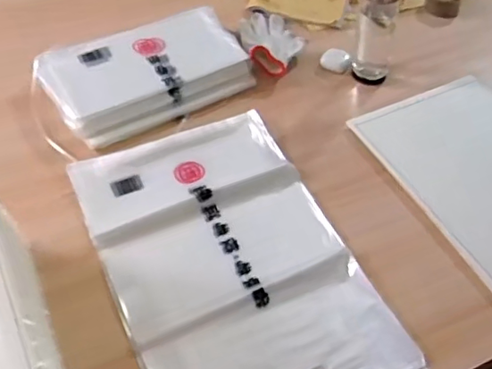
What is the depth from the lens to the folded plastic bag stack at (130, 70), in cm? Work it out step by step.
Opposite edges: (53, 106), (239, 45)
Actual size across the line of sight ≈ 32.0 cm
Apparent size = √((239 − 53)² + (106 − 45)²) = 196 px
Focal length ≈ 560 px
Depth = focal length × actual size / apparent size = 560 × 32.0 / 196 = 91.4 cm
